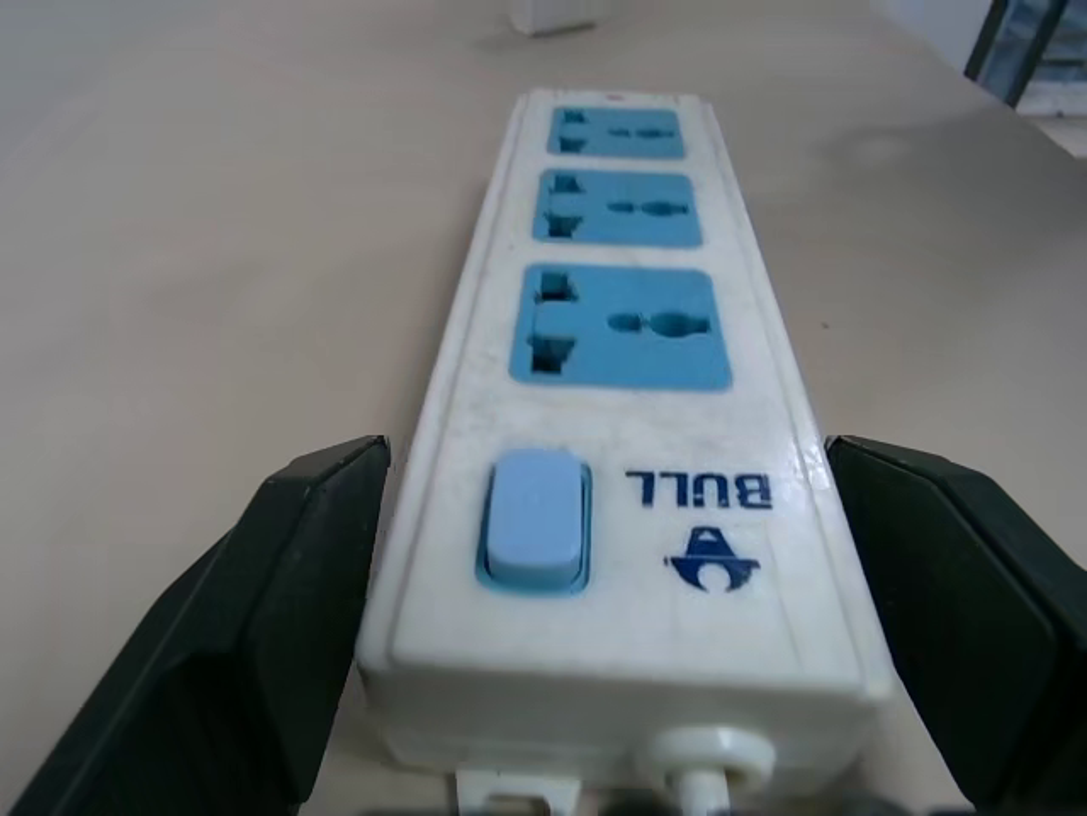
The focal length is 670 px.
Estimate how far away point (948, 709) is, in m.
0.071
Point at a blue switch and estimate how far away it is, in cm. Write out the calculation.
Location: (534, 548)
Edges: (486, 518), (588, 525)
Span in pixels = sqrt((588 - 486)^2 + (525 - 518)^2) = 102 px
Actual span: about 1.1 cm
Depth = focal length * actual span / span in pixels = 670 * 1.1 / 102 = 7.2 cm
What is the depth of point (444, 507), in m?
0.081
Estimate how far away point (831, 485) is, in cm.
8.3
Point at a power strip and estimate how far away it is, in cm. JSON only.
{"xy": [620, 595], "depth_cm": 7.2}
